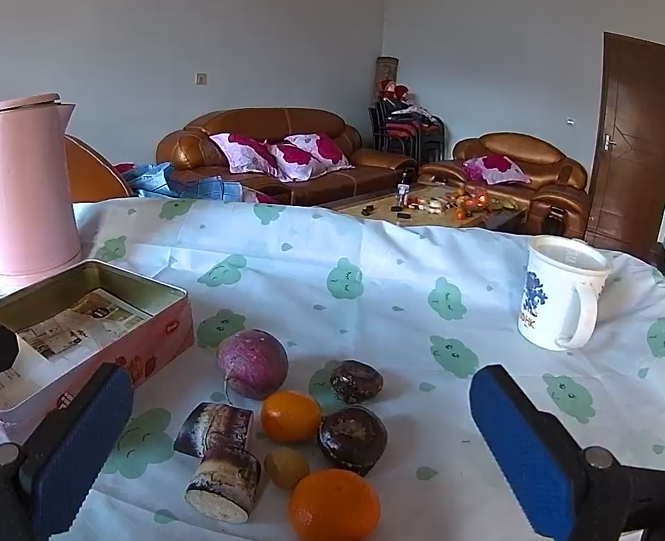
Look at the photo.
How much larger is the depth of the spot at pixel (266, 13) than that of the spot at pixel (574, 245)? Round it.
262 centimeters

How much larger is the depth of the spot at pixel (449, 82) than that of the spot at pixel (478, 410)? Round it.
397 centimeters

How much larger is the depth of the spot at pixel (400, 243) than that of the spot at pixel (242, 347)? Round it.
23 centimeters

What is the Euclidean distance between the spot at pixel (478, 410) and the spot at pixel (444, 45)? Round it.
478 centimeters

distance from camera to the spot at pixel (444, 45)? Round it.
397 centimeters

